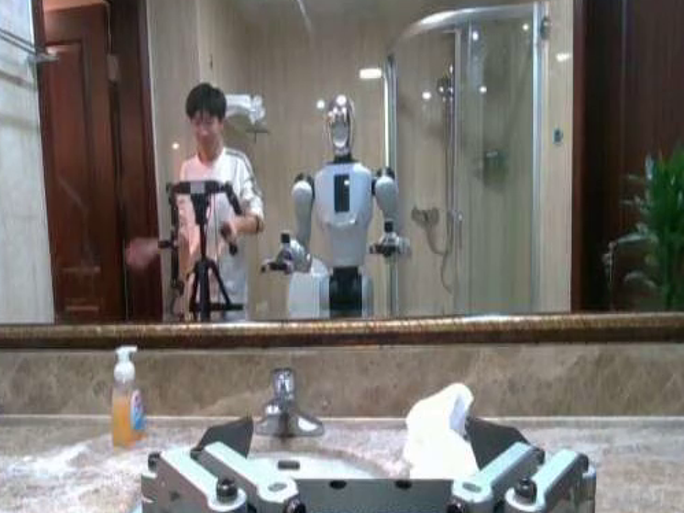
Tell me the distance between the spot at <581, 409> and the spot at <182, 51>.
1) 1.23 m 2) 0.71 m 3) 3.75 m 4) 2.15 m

4) 2.15 m

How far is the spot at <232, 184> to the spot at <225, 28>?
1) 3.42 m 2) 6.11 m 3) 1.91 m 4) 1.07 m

4) 1.07 m

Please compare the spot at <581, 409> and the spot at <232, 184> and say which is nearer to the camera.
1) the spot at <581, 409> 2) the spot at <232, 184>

1) the spot at <581, 409>

